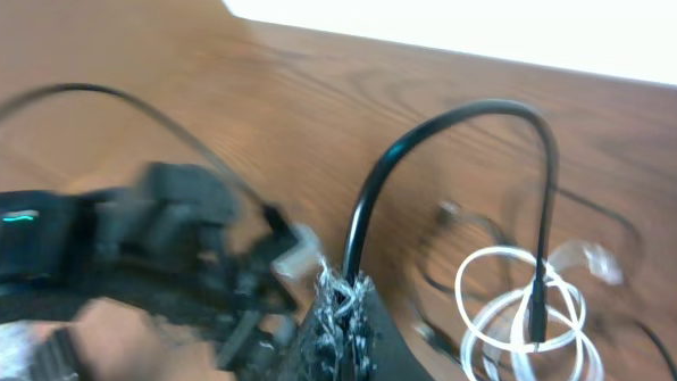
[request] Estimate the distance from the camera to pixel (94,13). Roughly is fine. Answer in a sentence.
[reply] As far as I can tell, pixel (94,13) is 30 inches from the camera.
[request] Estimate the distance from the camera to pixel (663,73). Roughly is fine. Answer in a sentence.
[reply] As far as I can tell, pixel (663,73) is 16 inches from the camera.
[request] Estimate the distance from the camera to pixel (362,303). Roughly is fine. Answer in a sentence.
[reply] As far as I can tell, pixel (362,303) is 3 inches from the camera.
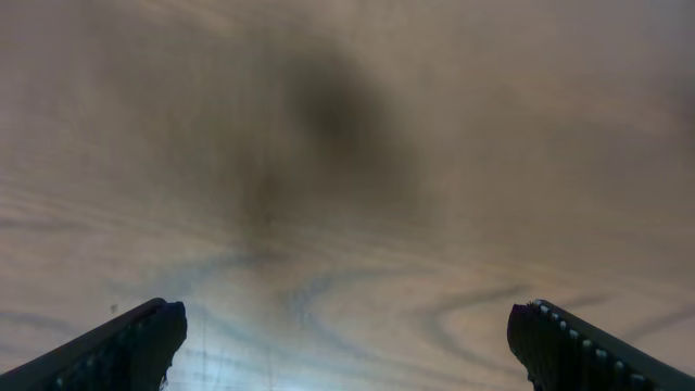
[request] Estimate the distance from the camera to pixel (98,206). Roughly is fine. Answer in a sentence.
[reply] As far as I can tell, pixel (98,206) is 10 inches from the camera.
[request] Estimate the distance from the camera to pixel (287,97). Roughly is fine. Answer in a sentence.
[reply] As far as I can tell, pixel (287,97) is 12 inches from the camera.
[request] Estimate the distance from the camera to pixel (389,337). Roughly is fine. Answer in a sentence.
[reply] As far as I can tell, pixel (389,337) is 11 inches from the camera.
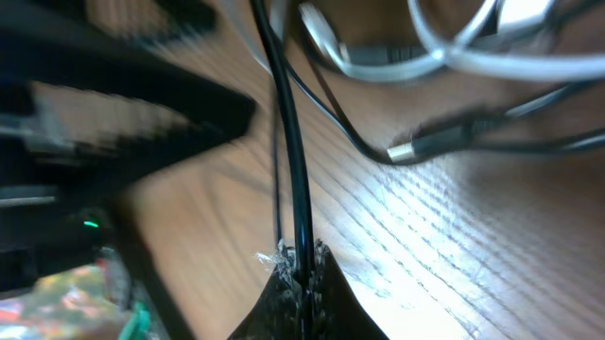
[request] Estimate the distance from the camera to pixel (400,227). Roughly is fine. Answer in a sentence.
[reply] As far as I can tell, pixel (400,227) is 6 inches from the camera.
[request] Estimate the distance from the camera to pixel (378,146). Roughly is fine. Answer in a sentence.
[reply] As far as I can tell, pixel (378,146) is 6 inches from the camera.
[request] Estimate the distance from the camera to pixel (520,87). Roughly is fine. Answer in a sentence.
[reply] As far as I can tell, pixel (520,87) is 4 inches from the camera.
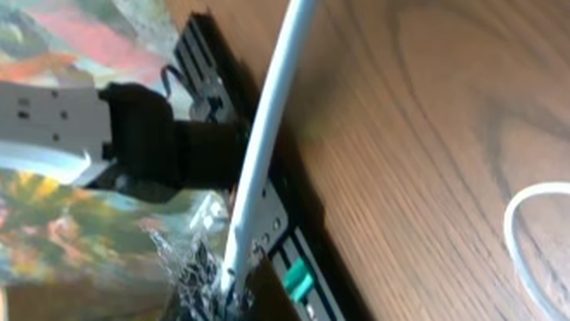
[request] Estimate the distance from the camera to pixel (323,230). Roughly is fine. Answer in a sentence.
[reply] As far as I can tell, pixel (323,230) is 18 inches from the camera.
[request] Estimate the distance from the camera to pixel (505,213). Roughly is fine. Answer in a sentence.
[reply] As far as I can tell, pixel (505,213) is 13 inches from the camera.
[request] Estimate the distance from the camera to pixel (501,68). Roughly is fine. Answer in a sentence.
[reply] As far as I can tell, pixel (501,68) is 13 inches from the camera.
